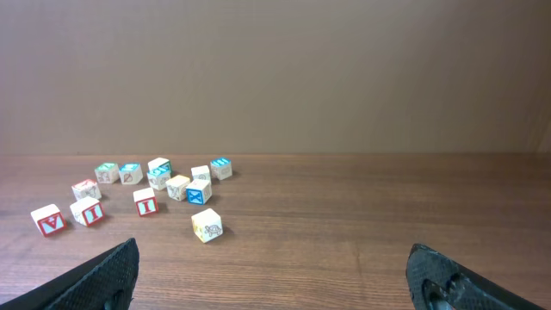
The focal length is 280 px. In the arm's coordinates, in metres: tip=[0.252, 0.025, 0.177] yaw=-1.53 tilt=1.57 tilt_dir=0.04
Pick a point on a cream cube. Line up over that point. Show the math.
Cream cube: at (176, 184)
Spot straight below the gripper: below the image
Offset right in the image ≈ -0.169 m
Offset up in the image ≈ 0.332 m
Image right, in the arm's axes = (cos(yaw), sin(yaw)) = (cos(-1.53), sin(-1.53)) = (0.041, -0.999)
Image up, in the arm's axes = (-sin(yaw), cos(yaw)) = (0.999, 0.041)
Move = offset right × image right + offset up × image up = -0.169 × (0.041, -0.999) + 0.332 × (0.999, 0.041) = (0.325, 0.182) m
Goal = tip + move = (0.252, 0.025) + (0.325, 0.182) = (0.577, 0.207) m
Distance to move = √(0.325² + 0.182²) = 0.372 m
Lined up already (within 0.02 m)? 0.372 ≥ 0.02, so no
